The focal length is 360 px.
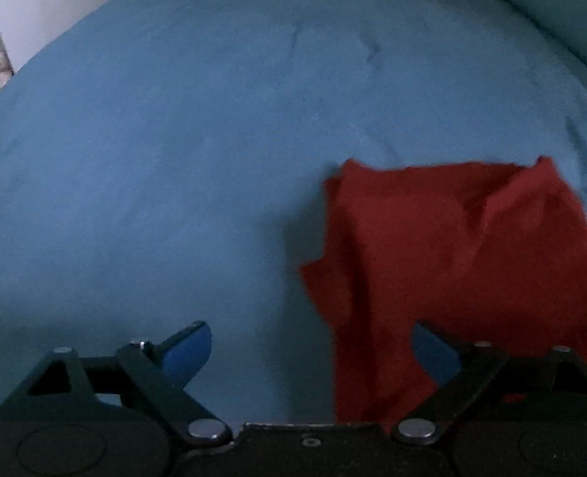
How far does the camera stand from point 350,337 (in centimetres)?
19.7

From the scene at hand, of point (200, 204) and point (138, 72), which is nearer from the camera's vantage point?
point (200, 204)

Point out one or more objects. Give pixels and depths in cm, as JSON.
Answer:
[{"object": "blue bed sheet", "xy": [201, 114], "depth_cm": 34.9}, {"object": "small red garment", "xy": [453, 267], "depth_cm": 21.7}]

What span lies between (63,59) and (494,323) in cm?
74.9

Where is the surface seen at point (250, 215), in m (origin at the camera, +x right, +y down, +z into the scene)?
(-0.032, -0.017, 0.259)

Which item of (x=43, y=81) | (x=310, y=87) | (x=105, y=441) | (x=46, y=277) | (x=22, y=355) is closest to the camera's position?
(x=105, y=441)

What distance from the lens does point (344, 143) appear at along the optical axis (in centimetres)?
31.0

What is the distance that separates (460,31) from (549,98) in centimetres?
23.9

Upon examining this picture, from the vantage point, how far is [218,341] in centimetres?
20.1

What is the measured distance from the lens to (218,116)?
1.131 ft

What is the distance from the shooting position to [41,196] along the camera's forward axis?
28.6cm

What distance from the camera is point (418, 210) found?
247mm

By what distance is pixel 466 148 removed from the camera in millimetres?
309

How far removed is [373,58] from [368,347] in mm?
397

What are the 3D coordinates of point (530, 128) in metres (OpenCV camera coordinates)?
(0.280, -0.136, 0.340)

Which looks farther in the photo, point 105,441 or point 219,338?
point 219,338

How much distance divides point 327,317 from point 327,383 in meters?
0.040

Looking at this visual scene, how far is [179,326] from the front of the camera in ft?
0.676
